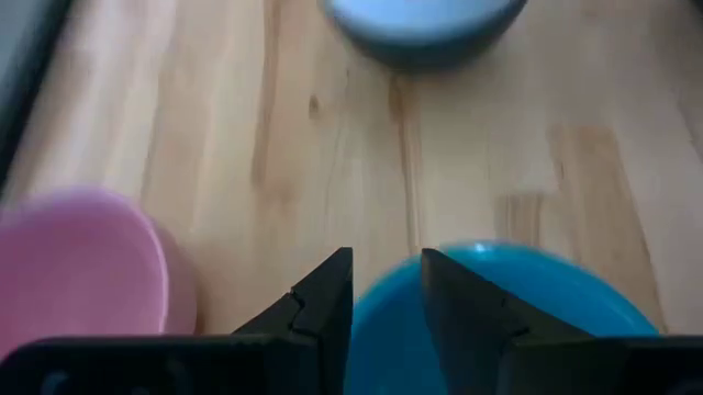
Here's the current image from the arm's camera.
Figure out whether the teal bowl at pixel (560,293) lies left or right of the hand. right
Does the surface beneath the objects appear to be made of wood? Yes, it does.
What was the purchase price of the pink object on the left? The price of the pink object cannot be determined from the photo.
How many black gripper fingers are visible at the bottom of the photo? There are two black gripper fingers visible.
